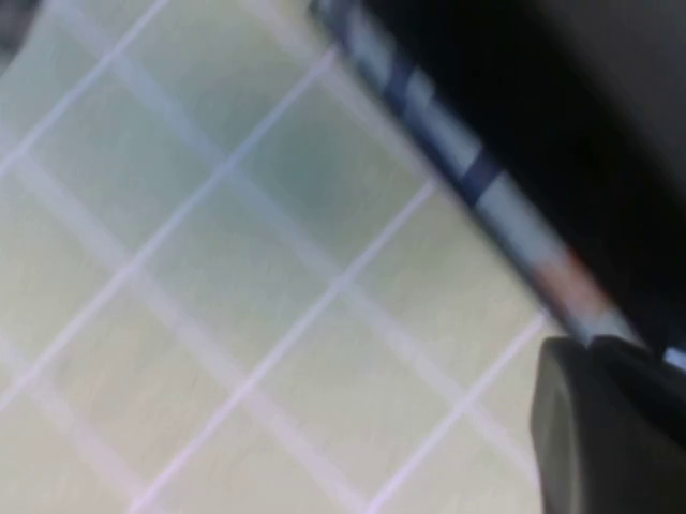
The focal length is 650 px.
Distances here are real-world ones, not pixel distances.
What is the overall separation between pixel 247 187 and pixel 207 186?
0.012m

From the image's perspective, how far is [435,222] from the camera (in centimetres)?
19.2

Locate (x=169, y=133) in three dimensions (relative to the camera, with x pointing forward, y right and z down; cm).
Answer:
(19.9, -5.2, -4.2)

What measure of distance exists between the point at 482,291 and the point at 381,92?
64mm

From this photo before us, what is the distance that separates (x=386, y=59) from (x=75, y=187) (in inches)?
4.07

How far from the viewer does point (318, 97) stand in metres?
0.197

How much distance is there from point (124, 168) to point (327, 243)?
6.7 centimetres

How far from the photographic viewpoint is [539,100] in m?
0.168

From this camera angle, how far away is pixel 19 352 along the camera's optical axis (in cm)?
20.1

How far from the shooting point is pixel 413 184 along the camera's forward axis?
193 mm

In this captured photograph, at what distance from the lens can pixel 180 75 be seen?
0.201 metres

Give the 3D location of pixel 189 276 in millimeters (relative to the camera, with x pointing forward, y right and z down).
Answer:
(193, -45, 2)

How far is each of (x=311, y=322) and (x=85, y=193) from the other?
81 millimetres

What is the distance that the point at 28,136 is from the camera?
0.670ft

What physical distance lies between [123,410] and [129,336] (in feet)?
0.073

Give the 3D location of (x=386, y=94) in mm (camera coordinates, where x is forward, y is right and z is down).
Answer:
(180, 13, -49)

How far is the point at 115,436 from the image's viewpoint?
19.7cm

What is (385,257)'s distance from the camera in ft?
0.627
